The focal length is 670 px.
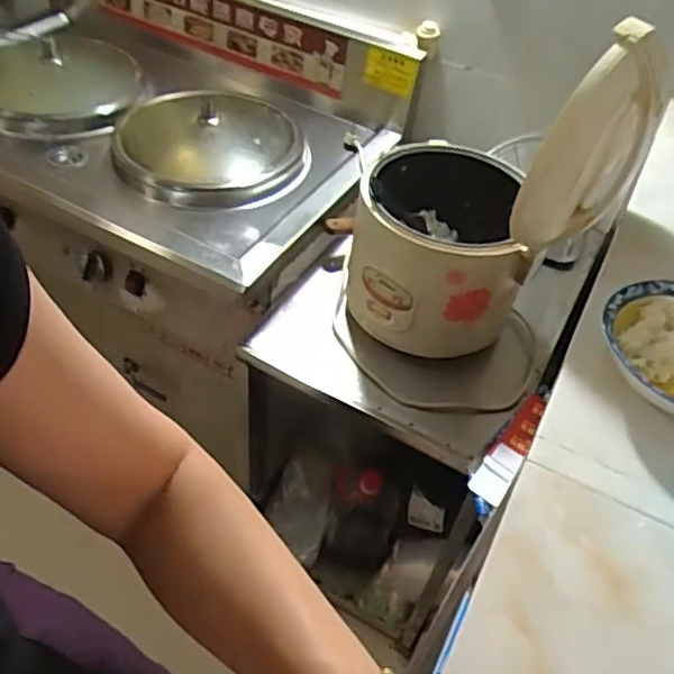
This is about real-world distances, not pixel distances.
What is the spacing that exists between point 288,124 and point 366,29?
0.244 metres

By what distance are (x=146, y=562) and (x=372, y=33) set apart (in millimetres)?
1066

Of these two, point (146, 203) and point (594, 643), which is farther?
point (146, 203)

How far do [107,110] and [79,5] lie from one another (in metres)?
0.393

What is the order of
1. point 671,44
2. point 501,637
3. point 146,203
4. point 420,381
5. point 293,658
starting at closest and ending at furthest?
point 293,658, point 501,637, point 420,381, point 146,203, point 671,44

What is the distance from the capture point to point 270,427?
1120 millimetres

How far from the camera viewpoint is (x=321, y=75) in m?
1.203

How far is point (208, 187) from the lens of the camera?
3.357ft

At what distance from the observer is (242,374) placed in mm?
1117

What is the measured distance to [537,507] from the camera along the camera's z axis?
1.791 feet

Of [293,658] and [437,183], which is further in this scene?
[437,183]

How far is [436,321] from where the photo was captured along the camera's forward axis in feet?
2.914

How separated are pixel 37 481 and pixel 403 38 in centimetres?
102.7

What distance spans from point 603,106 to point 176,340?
753mm

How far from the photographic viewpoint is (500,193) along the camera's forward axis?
3.201ft

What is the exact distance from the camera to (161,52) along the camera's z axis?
4.260ft

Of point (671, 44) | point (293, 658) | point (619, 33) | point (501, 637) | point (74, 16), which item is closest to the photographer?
point (293, 658)

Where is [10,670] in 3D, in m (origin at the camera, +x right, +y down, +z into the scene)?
(-0.227, 0.232, 0.466)

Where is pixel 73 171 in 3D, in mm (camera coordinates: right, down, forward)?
(-425, -267, 1078)

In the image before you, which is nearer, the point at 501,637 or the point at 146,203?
the point at 501,637

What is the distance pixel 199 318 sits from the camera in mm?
1072

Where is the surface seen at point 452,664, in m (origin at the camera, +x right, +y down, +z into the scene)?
(0.079, 0.224, 0.458)

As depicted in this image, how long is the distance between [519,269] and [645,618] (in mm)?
469
